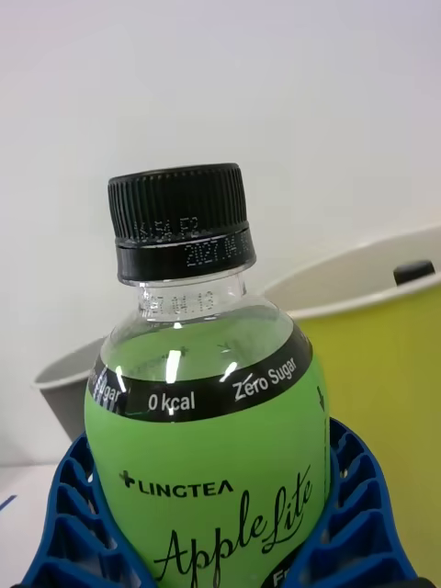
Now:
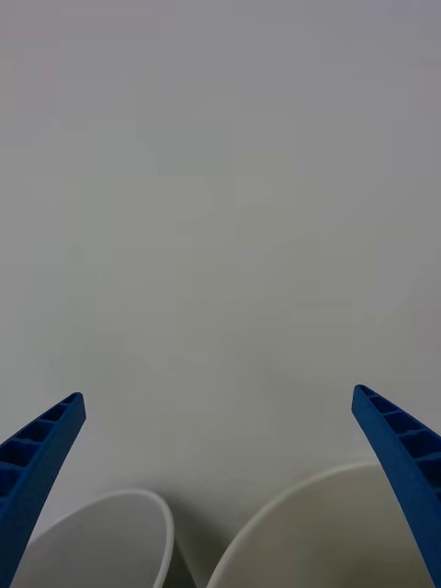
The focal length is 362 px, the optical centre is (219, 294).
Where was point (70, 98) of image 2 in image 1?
out of view
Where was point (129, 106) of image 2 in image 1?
out of view
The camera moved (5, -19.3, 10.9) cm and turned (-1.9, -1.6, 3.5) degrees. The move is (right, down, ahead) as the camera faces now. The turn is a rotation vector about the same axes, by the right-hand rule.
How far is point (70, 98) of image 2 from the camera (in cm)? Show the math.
Same point in image 1: out of view, so can't triangulate
Depth ≈ 28.2 cm
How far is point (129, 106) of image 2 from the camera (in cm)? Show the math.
Same point in image 1: out of view, so can't triangulate
Depth ≈ 26.5 cm
